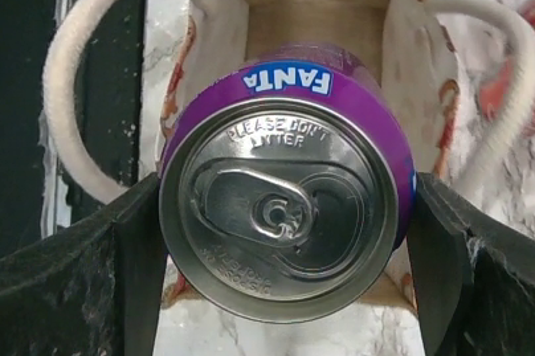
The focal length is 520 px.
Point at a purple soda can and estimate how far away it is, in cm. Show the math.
Location: (288, 191)
Edges: (169, 253), (400, 128)
Span in pixels = √((400 - 169)² + (253 - 128)²) = 263 px
Physical span ≈ 6.2 cm
Depth = focal length × physical span / span in pixels = 520 × 6.2 / 263 = 12.3 cm
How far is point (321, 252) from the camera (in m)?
0.122
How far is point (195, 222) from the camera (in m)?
0.121
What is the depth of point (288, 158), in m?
0.118
